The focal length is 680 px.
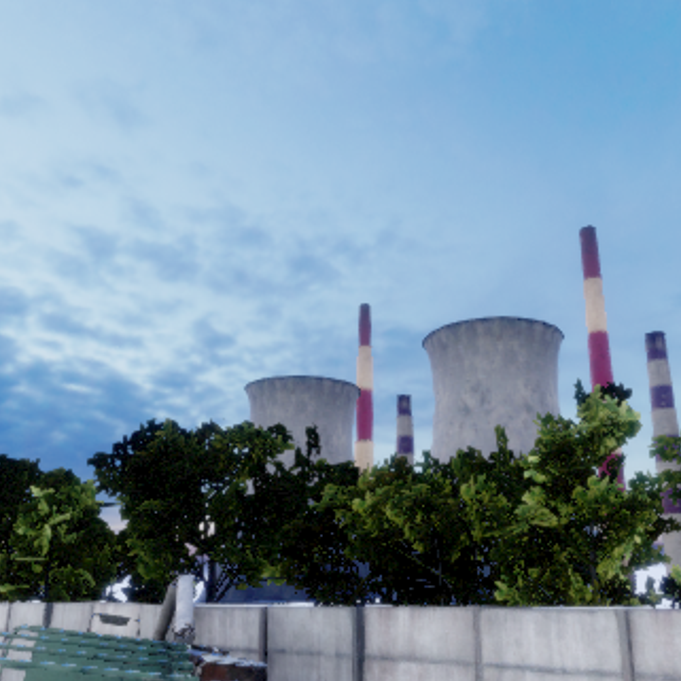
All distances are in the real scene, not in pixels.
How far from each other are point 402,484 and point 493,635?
4.93 m

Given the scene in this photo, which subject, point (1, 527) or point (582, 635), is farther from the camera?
point (1, 527)

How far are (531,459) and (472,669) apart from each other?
13.2ft

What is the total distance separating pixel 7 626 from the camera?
83.2ft

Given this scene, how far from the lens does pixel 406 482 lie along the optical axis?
16.6m

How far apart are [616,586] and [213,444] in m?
16.2

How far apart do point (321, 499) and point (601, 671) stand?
14856 millimetres

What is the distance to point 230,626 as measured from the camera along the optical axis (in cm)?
1614

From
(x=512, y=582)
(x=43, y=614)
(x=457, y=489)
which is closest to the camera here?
(x=512, y=582)

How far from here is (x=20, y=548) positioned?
93.8 ft

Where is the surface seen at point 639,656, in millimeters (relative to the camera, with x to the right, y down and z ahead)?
(4484, 4765, 9298)

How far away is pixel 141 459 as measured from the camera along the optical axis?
75.1 feet

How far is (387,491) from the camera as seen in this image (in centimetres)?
1499

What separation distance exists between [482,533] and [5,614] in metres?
20.0

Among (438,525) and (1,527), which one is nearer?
(438,525)

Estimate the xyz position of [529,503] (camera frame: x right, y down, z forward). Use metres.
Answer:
(3.96, 3.45, 13.41)

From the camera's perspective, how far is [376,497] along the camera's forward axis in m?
15.0

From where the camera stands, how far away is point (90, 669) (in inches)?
292

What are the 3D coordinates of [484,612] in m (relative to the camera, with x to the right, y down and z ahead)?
(2.57, 4.81, 11.36)

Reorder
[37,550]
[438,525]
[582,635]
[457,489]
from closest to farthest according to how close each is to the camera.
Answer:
[582,635] < [438,525] < [457,489] < [37,550]

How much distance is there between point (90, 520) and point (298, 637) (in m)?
18.8

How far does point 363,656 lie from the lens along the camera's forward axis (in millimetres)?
13213

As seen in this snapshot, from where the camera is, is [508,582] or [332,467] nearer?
[508,582]
